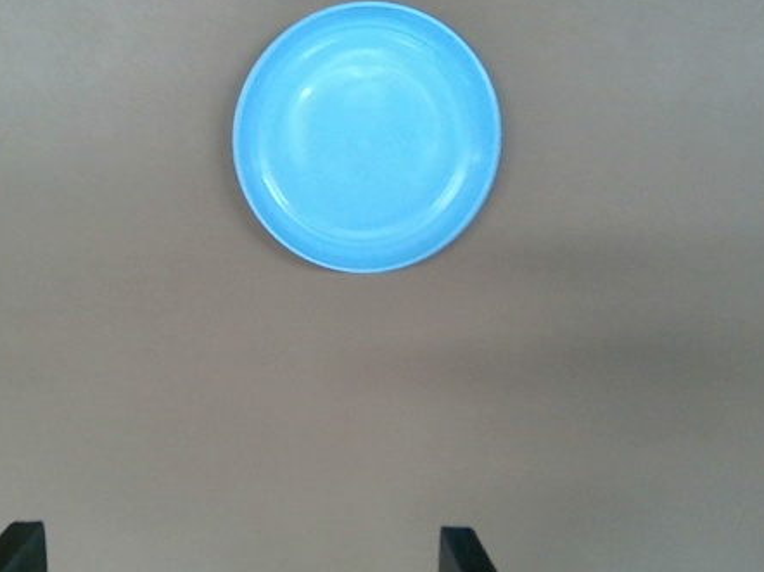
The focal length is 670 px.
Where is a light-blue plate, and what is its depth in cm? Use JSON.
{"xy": [367, 114], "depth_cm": 50.8}
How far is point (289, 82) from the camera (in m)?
0.503
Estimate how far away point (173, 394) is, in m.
0.590
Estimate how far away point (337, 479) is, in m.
0.602
